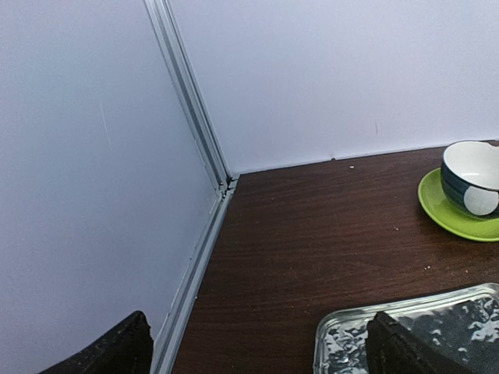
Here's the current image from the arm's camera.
gripper-frame offset to the foil tray seen at (456, 321)? Round it.

17 centimeters right, 8 centimeters down and 4 centimeters forward to get there.

